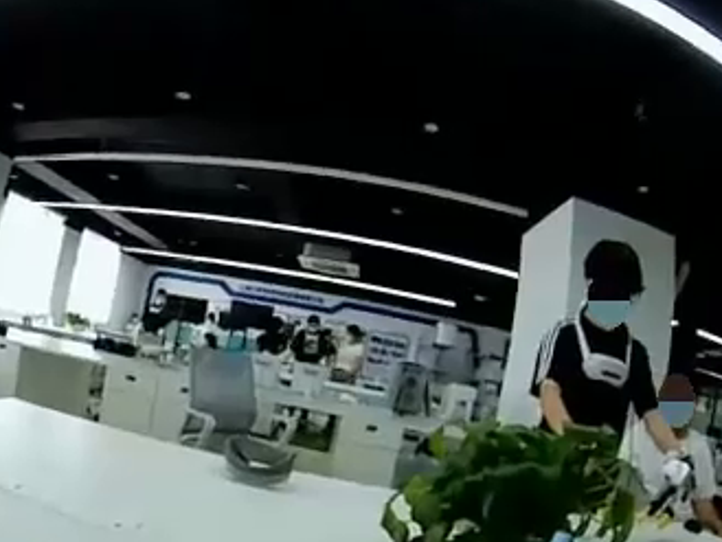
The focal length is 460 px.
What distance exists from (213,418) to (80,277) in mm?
3748

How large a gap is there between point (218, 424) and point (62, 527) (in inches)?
72.20

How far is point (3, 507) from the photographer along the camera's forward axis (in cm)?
46.1

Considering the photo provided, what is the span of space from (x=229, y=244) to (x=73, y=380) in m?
2.85

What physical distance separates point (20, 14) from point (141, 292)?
3538 millimetres

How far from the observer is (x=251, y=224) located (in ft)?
16.98

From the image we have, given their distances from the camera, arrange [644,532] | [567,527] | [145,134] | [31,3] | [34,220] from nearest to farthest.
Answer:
[567,527]
[644,532]
[31,3]
[145,134]
[34,220]

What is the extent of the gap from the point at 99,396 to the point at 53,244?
3.17 metres

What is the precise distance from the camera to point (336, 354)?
4.75m

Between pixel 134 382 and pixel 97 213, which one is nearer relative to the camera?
pixel 134 382

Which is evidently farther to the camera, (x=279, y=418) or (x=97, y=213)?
(x=97, y=213)

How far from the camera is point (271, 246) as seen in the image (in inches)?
214.06

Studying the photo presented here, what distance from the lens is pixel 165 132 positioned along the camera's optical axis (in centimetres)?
381.1

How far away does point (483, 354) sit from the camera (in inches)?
204.11

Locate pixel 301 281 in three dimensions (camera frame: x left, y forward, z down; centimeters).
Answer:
(67.9, 532.0, 12.5)

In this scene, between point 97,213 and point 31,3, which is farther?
point 97,213

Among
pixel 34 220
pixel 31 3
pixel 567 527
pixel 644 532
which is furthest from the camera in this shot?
pixel 34 220

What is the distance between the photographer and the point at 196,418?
2.24 meters

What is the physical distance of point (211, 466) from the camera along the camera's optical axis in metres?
1.01

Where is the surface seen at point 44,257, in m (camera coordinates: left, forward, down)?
(3.839, 4.790, -0.330)

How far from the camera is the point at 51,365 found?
2.80 m

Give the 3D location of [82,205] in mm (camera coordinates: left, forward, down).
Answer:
(3263, 4835, -935)

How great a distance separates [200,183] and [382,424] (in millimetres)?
3425
